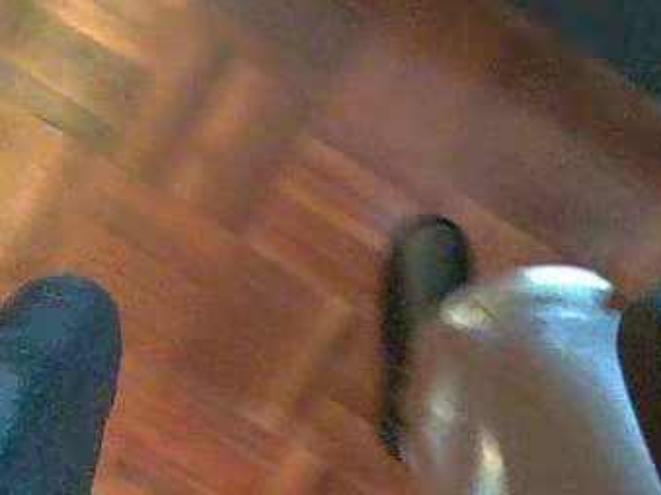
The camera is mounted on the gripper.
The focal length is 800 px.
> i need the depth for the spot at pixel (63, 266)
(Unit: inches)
25.4 in
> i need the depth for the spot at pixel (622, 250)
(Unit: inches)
25.8 in
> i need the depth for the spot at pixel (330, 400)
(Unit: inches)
26.2 in
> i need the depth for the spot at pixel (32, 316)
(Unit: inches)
3.3 in
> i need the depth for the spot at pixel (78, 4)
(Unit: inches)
24.4 in
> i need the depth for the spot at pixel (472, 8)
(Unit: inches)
24.6 in
